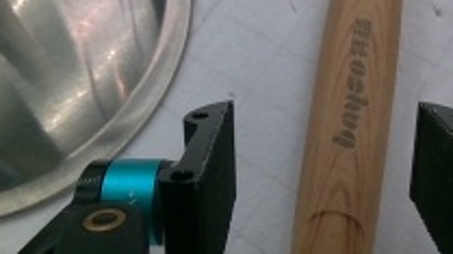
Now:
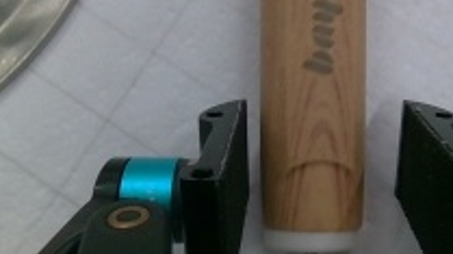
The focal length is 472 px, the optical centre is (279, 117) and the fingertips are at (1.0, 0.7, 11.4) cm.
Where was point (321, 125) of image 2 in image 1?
[340, 184]
